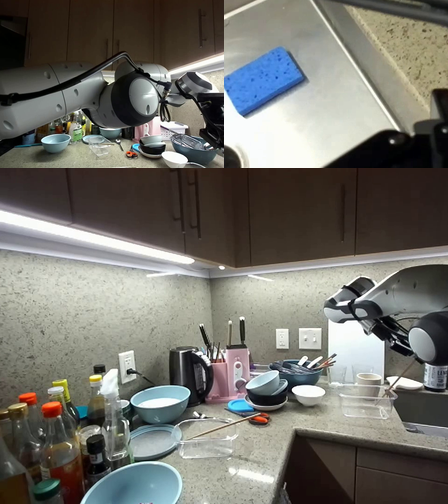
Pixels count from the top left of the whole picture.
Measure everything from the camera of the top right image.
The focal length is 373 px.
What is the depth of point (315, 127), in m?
0.56
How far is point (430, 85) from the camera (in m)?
0.42
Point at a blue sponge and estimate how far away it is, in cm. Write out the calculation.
Location: (262, 81)
Edge pixels: (230, 99), (296, 61)
Size in pixels = sqrt((296 - 230)^2 + (99 - 61)^2) = 76 px
Real size: about 11.3 cm
Depth = focal length * real size / size in pixels = 373 * 11.3 / 76 = 55.5 cm
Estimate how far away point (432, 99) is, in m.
0.16
